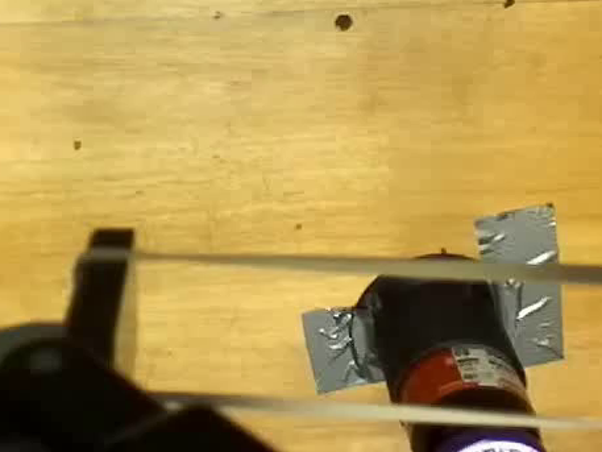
Q1. Let me know the depth of pixel (x=368, y=282). Reply in plain English.
A1. It's roughly 63.2 centimetres from the lens.

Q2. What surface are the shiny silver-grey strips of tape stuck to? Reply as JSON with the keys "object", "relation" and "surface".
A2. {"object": "silver-grey tape", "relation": "on", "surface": "light wooden surface"}

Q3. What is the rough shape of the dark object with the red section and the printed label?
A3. Roughly cylindrical

Q4. Looking at this photo, what's the depth of the spot seen at (x=437, y=374)? Reply in plain English.
A4. Depth: 55.9 centimetres.

Q5. Taking 20 centimetres as the threshold, is pixel (x=601, y=135) beyond it from the camera?
A5. yep

Q6. Using depth, how far is the spot seen at (x=437, y=374) from pixel (x=250, y=207)? Reply in plain English.
A6. Looks like 14.7 centimetres.

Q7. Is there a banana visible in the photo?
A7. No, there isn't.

